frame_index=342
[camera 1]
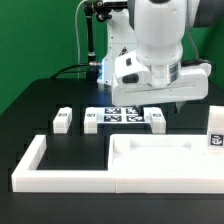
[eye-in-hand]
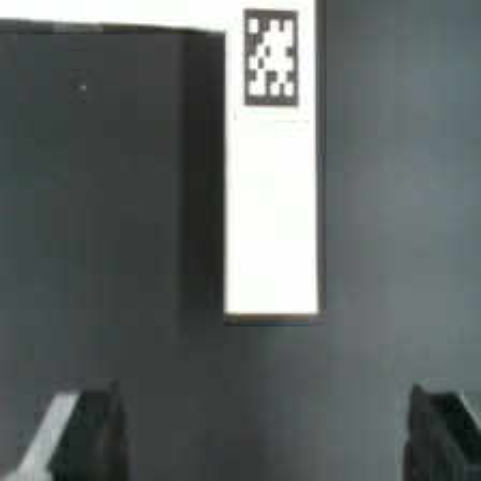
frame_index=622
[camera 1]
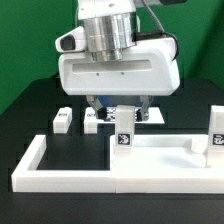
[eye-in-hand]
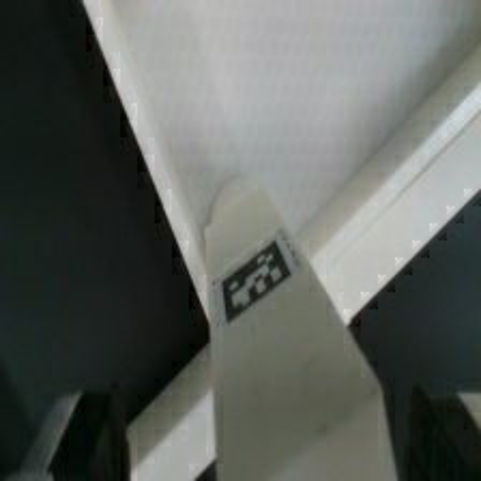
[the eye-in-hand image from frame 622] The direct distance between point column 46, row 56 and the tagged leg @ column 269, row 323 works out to 140 mm.
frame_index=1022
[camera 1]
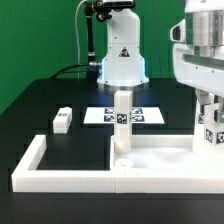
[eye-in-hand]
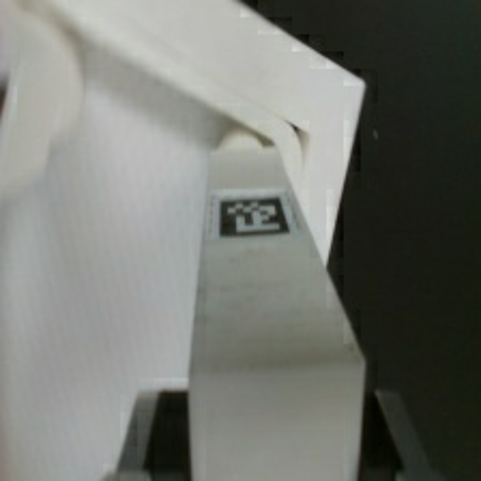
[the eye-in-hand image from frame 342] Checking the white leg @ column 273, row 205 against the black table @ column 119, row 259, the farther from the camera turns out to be the black table.
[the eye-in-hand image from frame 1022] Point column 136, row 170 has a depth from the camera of 187 mm.
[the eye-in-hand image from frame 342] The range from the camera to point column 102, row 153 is 139 mm.
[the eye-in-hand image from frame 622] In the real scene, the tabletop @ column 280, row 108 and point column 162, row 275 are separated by 82 mm, point to point.
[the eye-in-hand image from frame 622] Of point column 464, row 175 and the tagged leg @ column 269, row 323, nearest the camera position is the tagged leg @ column 269, row 323.
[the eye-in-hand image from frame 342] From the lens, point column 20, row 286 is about 134 mm away.
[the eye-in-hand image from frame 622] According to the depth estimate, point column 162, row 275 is 187 mm from the camera.
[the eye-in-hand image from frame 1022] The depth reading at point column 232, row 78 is 157 mm.
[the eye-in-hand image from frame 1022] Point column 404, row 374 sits 220 mm from the camera.
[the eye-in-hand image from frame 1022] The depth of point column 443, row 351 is 218 mm.
